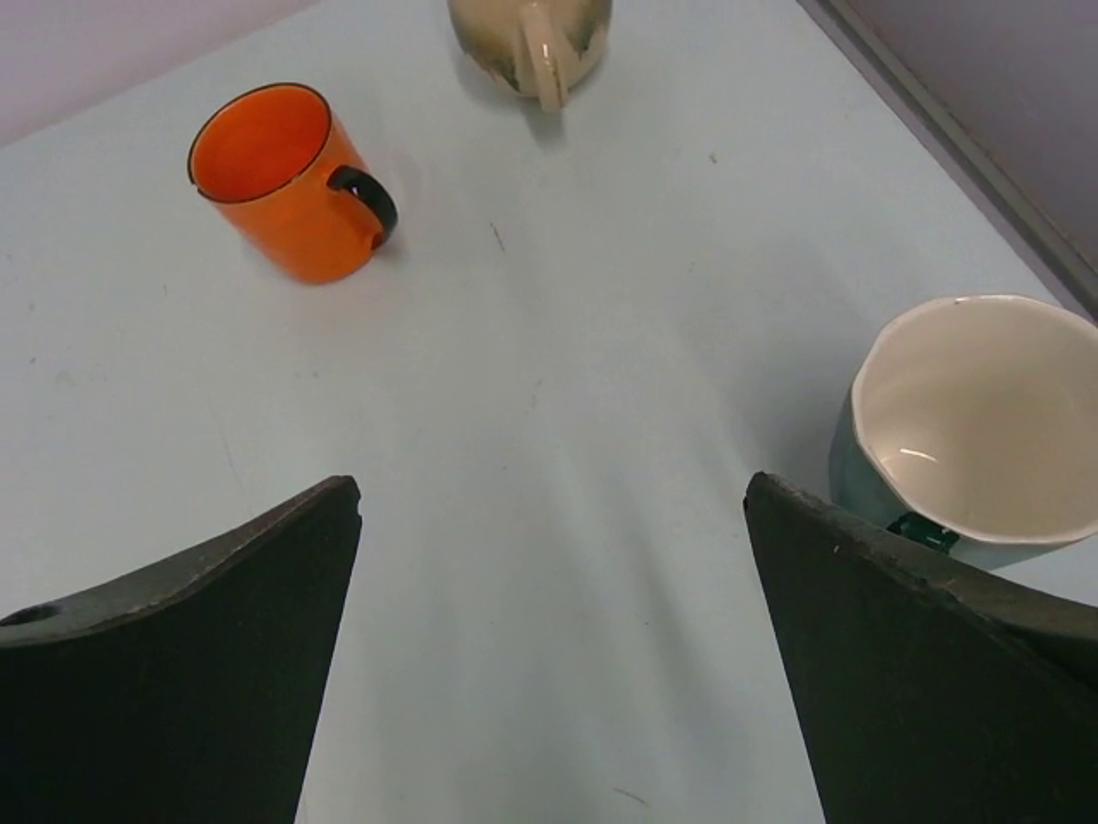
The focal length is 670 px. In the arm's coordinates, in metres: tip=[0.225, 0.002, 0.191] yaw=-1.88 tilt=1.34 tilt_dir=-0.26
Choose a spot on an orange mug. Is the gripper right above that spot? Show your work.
Orange mug: pixel (271, 162)
Where the gripper would land: (646, 617)
Error right in the picture ≈ -0.208 m
Error up in the picture ≈ 0.273 m
Picture right, in the arm's axes = (cos(yaw), sin(yaw)) = (cos(-1.88), sin(-1.88)) = (-0.304, -0.953)
Picture up, in the arm's axes = (-sin(yaw), cos(yaw)) = (0.953, -0.304)
Move = error right × picture right + error up × picture up = -0.208 × (-0.304, -0.953) + 0.273 × (0.953, -0.304) = (0.323, 0.115) m
Target = tip + move = (0.225, 0.002) + (0.323, 0.115) = (0.548, 0.117) m
Distance to move = √(0.323² + 0.115²) = 0.343 m
Lined up (within 0.02 m)? 0.343 ≥ 0.02, so no
